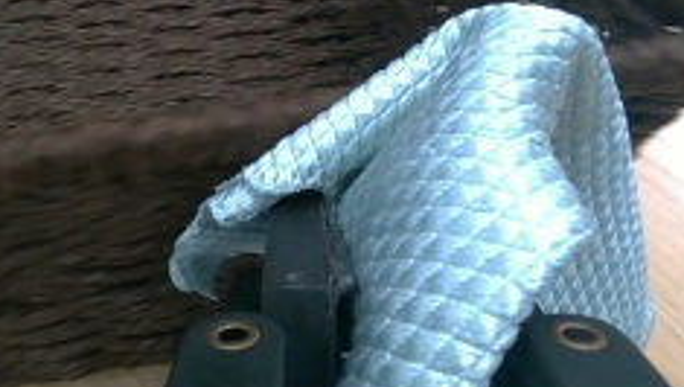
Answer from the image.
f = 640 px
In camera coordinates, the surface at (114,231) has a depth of 11.0 cm.
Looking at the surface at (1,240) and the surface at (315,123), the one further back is the surface at (1,240).
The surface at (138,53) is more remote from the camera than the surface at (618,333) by 17.0 cm.
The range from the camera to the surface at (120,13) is 25.2 cm.
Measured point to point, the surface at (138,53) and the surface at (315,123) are 18.5 cm apart.
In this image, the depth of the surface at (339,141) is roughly 8.3 cm.
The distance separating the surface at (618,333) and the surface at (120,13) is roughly 23.4 cm.
